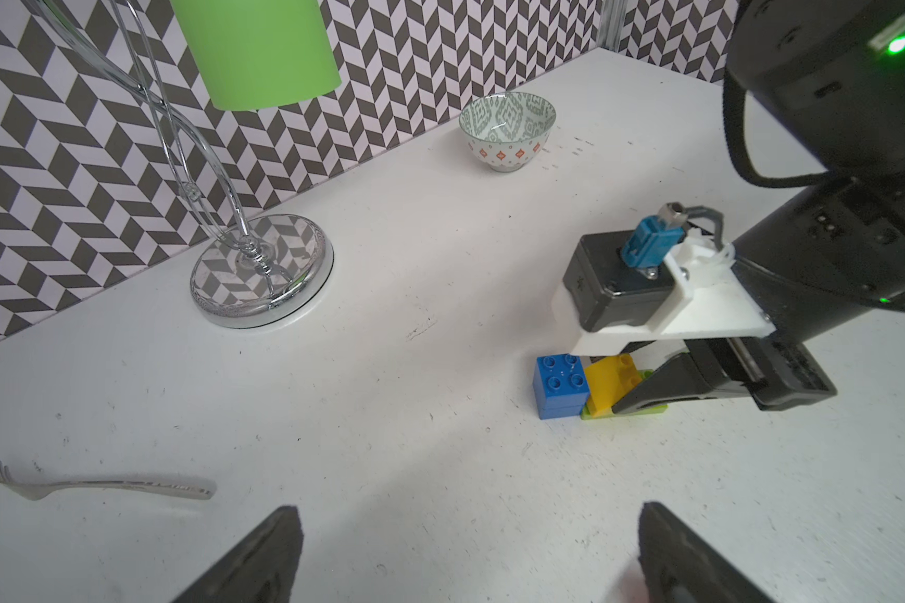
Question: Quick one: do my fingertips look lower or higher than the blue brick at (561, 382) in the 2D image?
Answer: lower

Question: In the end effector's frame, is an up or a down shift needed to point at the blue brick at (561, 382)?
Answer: down

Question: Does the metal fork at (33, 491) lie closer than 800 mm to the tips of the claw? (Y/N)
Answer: Y

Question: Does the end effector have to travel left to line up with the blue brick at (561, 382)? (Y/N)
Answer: N

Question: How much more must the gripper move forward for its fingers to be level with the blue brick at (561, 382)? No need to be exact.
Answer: 14 cm

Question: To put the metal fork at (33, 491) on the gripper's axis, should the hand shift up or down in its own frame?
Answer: down

